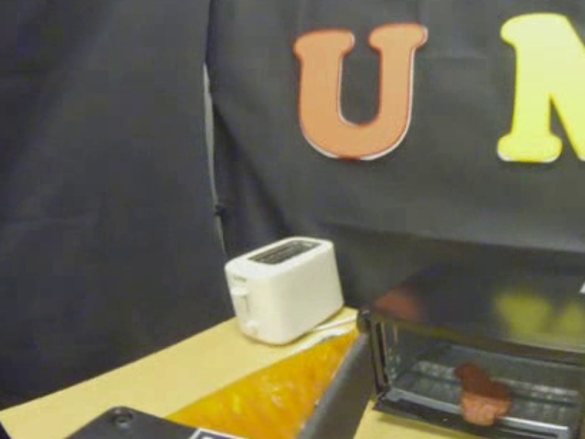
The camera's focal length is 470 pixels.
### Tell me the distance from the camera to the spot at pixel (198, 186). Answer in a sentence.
The distance between the lens and the spot at pixel (198, 186) is 110.9 centimetres.

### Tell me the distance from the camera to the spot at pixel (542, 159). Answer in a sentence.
The distance between the lens and the spot at pixel (542, 159) is 70.1 centimetres.

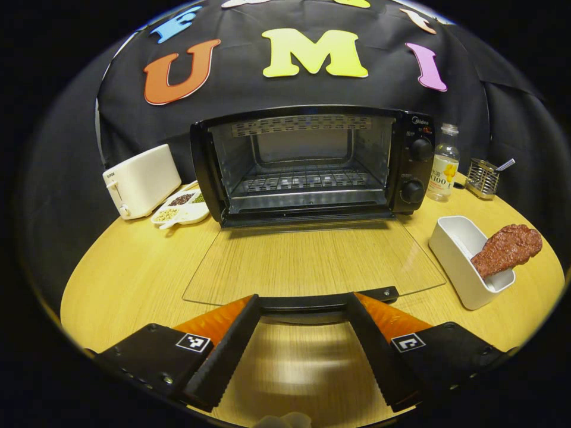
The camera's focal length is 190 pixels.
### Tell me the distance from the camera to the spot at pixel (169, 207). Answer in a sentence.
The distance between the lens and the spot at pixel (169, 207) is 38.5 centimetres.

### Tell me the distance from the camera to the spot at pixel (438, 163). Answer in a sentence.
The distance between the lens and the spot at pixel (438, 163) is 26.6 centimetres.

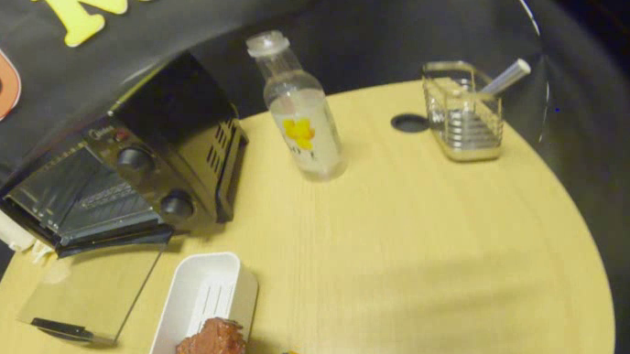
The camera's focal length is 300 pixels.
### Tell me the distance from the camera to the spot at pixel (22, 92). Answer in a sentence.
The distance between the lens and the spot at pixel (22, 92) is 45.6 centimetres.

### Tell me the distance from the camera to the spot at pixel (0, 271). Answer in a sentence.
The distance between the lens and the spot at pixel (0, 271) is 45.7 centimetres.

